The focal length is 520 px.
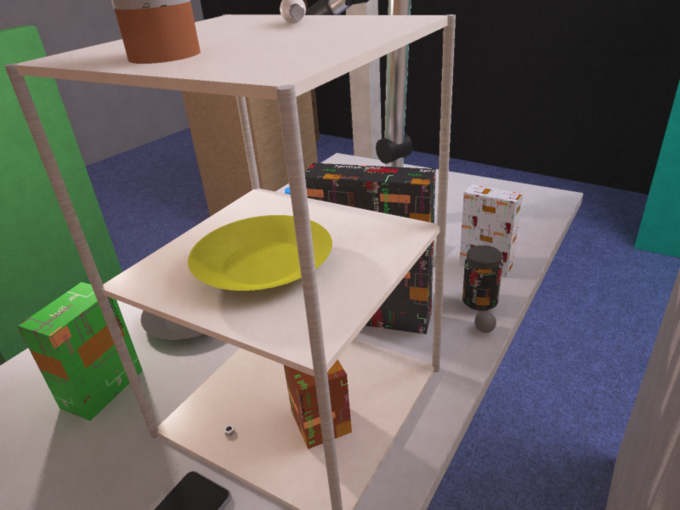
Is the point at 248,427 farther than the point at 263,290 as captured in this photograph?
Yes

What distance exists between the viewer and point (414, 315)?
840mm

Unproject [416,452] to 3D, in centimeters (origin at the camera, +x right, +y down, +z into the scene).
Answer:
(9.9, 25.4, 66.3)

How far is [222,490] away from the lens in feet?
2.058

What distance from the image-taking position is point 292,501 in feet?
1.996

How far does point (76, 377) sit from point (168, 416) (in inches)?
5.37

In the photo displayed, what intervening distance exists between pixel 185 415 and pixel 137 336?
0.769 ft

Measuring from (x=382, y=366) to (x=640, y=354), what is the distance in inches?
63.05

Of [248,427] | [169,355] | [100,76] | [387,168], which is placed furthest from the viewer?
[169,355]

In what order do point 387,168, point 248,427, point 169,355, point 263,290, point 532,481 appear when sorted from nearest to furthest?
1. point 263,290
2. point 248,427
3. point 387,168
4. point 169,355
5. point 532,481

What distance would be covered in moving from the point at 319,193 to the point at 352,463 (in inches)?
14.85

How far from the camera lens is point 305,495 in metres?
0.613

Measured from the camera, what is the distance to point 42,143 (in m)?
0.489

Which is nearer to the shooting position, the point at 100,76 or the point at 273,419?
the point at 100,76

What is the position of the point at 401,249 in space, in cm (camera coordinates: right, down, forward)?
(7.3, -0.7, 60.9)

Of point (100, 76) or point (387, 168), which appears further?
point (387, 168)

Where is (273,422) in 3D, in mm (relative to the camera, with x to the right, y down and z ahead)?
(-92, 231, 709)

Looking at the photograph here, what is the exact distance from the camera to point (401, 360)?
0.793 metres

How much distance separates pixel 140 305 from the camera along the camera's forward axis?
0.553 meters

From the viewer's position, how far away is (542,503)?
1.483 metres

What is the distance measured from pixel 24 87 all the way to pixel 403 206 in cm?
47.3

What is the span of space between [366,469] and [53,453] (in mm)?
428

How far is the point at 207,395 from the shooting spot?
0.760 m
